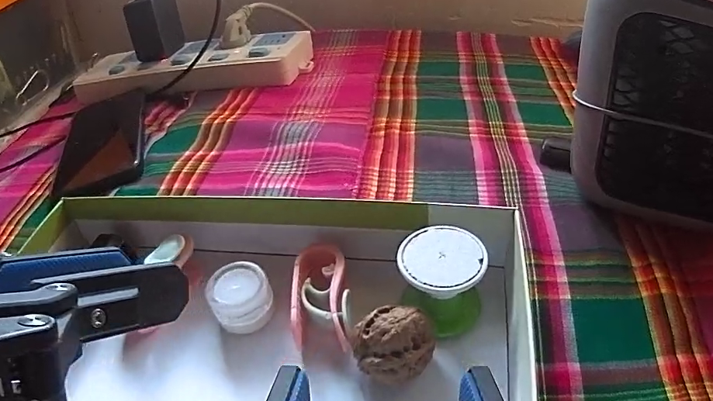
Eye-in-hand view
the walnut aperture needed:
3.0 centimeters
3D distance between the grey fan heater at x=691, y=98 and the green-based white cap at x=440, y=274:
14.4 centimeters
